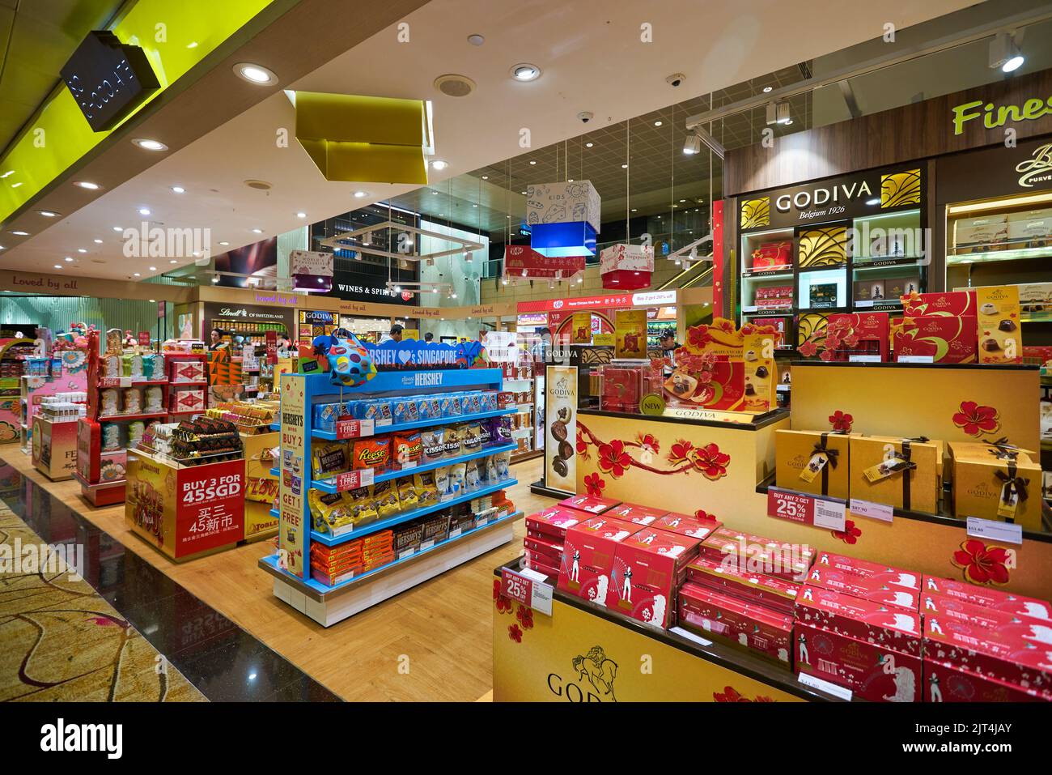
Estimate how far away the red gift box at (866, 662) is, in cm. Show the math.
Edge pixels: (794, 650), (922, 688)
Actual span ≈ 32.0 cm
Span in the image = √((922 - 794)² + (688 - 650)²) = 134 px
Focal length ≈ 480 px
Distance from the camera = focal length · actual span / span in the image = 480 · 32.0 / 134 = 114.6 cm
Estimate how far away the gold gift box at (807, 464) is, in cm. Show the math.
Edge pixels: (775, 464), (849, 464)
Actual span ≈ 27.2 cm
Span in the image = 849 - 775 = 74 px
Distance from the camera = focal length · actual span / span in the image = 480 · 27.2 / 74 = 176.4 cm
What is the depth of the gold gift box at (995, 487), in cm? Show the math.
Edge pixels: (951, 486), (1042, 486)
Actual span ≈ 27.2 cm
Span in the image = 1042 - 951 = 91 px
Distance from the camera = focal length · actual span / span in the image = 480 · 27.2 / 91 = 143.5 cm
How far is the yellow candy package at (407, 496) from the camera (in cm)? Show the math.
Edge pixels: (405, 476), (411, 510)
Actual span ≈ 25.1 cm
Span in the image = √((411 - 405)² + (510 - 476)²) = 35 px
Distance from the camera = focal length · actual span / span in the image = 480 · 25.1 / 35 = 344.2 cm
